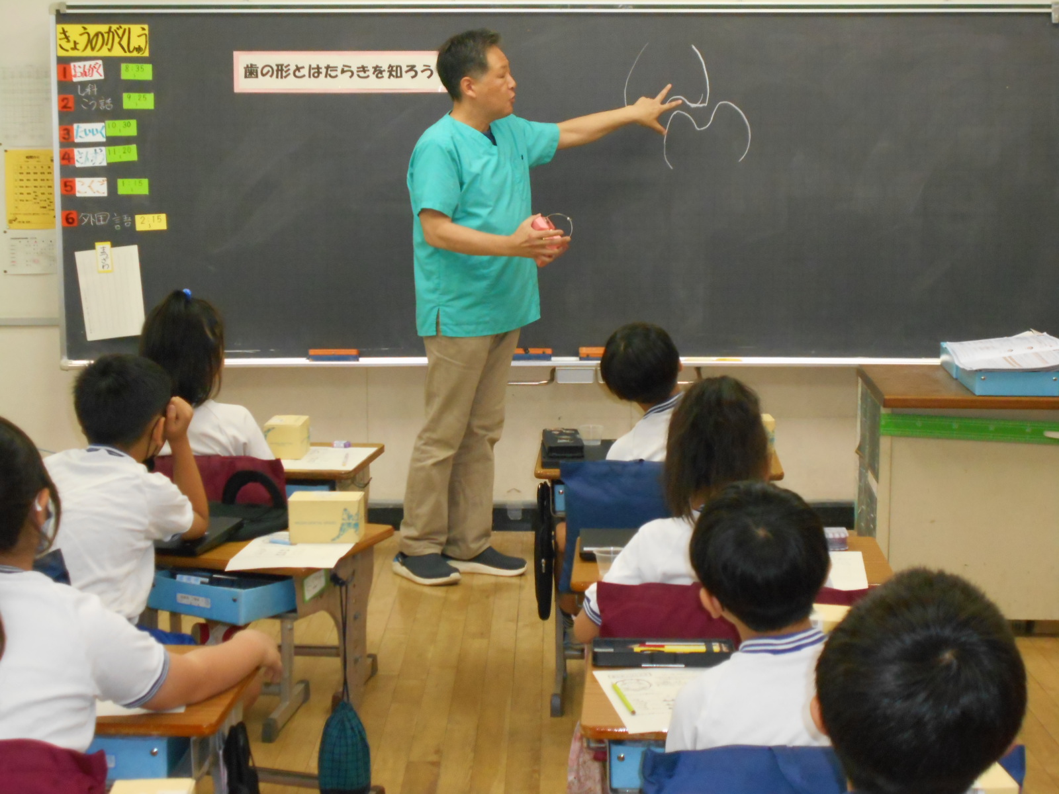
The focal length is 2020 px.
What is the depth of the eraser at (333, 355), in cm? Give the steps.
Opposite edges: (307, 354), (359, 354)
Physical size ≈ 17.3 cm
Apparent size = 359 − 307 = 52 px
Depth = focal length × physical size / apparent size = 2020 × 17.3 / 52 = 672.0 cm
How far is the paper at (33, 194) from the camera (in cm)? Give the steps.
Opposite edges: (28, 149), (31, 229)
Physical size ≈ 27.9 cm
Apparent size = √((31 − 28)² + (229 − 149)²) = 80 px
Depth = focal length × physical size / apparent size = 2020 × 27.9 / 80 = 704.5 cm
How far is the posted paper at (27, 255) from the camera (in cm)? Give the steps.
Opposite edges: (5, 252), (56, 252)
Physical size ≈ 17.6 cm
Apparent size = 56 − 5 = 51 px
Depth = focal length × physical size / apparent size = 2020 × 17.6 / 51 = 697.1 cm
